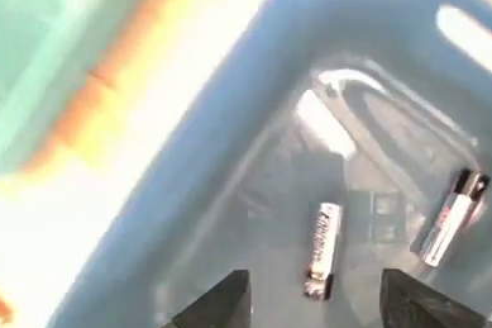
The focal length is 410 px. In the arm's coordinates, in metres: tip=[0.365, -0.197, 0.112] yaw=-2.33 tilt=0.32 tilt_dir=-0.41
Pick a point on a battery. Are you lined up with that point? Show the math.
Battery: pixel (328, 217)
Going straight down, the gripper lands at: (315, 243)
Error right in the picture ≈ 0.006 m
Error up in the picture ≈ 0.014 m
Picture right, in the arm's axes = (cos(yaw), sin(yaw)) = (cos(-2.33), sin(-2.33)) = (-0.688, -0.725)
Picture up, in the arm's axes = (-sin(yaw), cos(yaw)) = (0.725, -0.688)
Move = error right × picture right + error up × picture up = 0.006 × (-0.688, -0.725) + 0.014 × (0.725, -0.688) = (0.006, -0.014) m
Target = tip + move = (0.365, -0.197) + (0.006, -0.014) = (0.371, -0.211) m
Length of the move = √(0.006² + (-0.014)²) = 0.015 m
Lined up (within 0.02 m)? 0.015 < 0.02, so yes
